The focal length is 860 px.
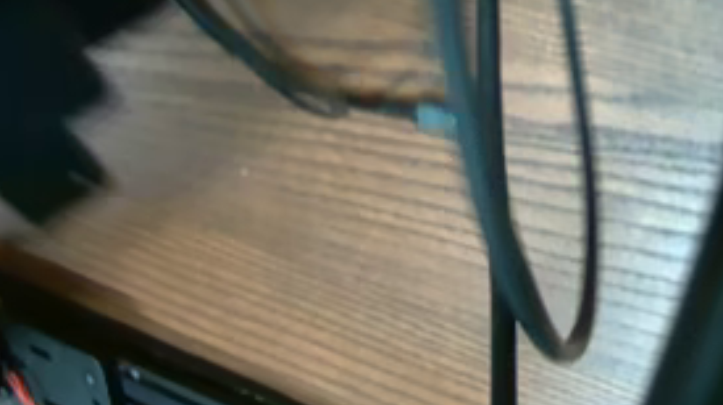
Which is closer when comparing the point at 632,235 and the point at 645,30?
the point at 645,30

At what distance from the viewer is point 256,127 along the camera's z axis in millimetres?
356

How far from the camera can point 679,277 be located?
27.6cm

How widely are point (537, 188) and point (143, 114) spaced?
187mm

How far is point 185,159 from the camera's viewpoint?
39.2cm

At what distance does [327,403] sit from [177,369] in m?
0.084

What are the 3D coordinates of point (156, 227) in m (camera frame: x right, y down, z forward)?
(-0.093, 0.011, 0.427)

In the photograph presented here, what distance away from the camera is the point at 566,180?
0.284m

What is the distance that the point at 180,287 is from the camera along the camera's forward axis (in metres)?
0.440

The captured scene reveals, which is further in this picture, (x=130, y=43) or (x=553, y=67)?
(x=130, y=43)

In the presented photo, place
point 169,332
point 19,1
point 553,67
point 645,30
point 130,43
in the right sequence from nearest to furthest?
point 19,1 < point 645,30 < point 553,67 < point 130,43 < point 169,332

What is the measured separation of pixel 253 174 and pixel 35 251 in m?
0.184

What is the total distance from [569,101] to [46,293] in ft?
1.133

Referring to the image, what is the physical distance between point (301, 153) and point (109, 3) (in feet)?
0.678

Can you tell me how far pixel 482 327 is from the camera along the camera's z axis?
0.340m

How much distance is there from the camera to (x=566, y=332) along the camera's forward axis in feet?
1.031

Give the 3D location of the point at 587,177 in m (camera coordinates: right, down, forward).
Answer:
(0.076, -0.008, 0.279)

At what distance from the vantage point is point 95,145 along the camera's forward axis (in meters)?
0.423

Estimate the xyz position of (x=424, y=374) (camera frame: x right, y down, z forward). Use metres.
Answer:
(0.029, 0.074, 0.371)

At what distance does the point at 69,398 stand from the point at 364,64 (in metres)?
0.284

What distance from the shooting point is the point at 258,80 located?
1.125 feet

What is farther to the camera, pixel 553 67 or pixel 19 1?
pixel 553 67

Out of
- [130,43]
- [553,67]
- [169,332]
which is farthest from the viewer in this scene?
[169,332]
